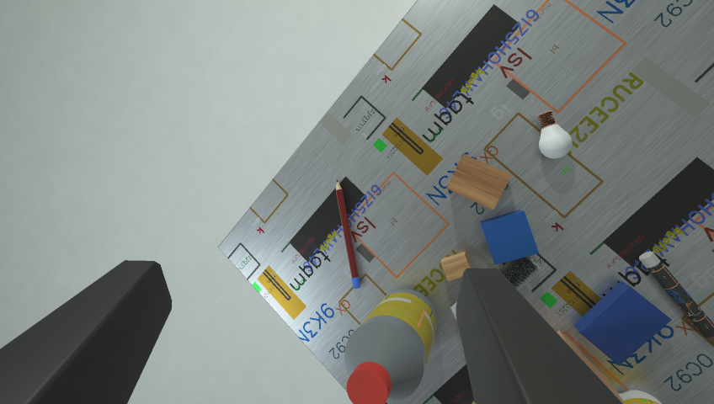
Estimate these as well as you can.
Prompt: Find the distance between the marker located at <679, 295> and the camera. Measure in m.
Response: about 0.338 m

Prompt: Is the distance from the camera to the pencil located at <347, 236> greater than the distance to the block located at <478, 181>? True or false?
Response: true

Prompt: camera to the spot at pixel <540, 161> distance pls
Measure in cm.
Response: about 37.9 cm

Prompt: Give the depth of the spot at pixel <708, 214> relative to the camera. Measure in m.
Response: about 0.340 m

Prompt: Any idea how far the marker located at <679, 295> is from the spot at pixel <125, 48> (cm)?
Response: about 190.4 cm

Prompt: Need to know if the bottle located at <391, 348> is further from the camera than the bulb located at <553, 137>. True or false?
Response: false

